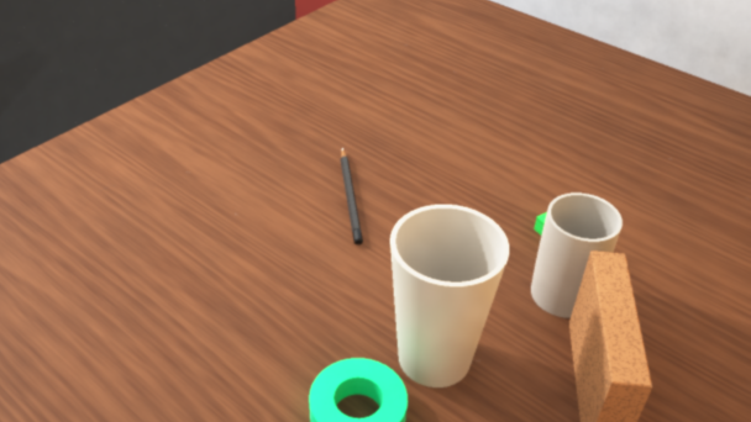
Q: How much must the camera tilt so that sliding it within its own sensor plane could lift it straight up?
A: 41 deg.
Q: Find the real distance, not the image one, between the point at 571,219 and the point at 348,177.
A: 205 mm.
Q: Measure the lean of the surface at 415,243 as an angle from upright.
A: 6 deg.
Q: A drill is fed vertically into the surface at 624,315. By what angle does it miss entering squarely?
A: 0 deg.
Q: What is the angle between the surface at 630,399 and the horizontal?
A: 90 deg.
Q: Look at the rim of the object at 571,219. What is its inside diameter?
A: 47 mm.
